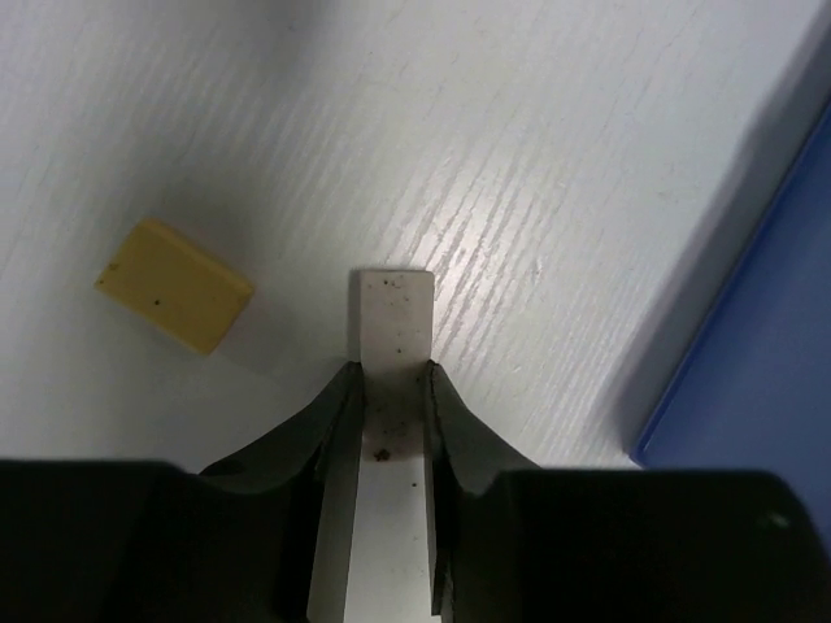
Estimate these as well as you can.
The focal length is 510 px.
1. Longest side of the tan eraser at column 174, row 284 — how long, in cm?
3.2 cm
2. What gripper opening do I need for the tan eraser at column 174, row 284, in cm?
2.3 cm
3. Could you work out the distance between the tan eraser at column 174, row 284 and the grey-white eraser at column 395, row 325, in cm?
5.8 cm
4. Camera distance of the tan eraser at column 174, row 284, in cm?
12.8 cm
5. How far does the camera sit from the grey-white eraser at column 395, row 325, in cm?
14.4 cm
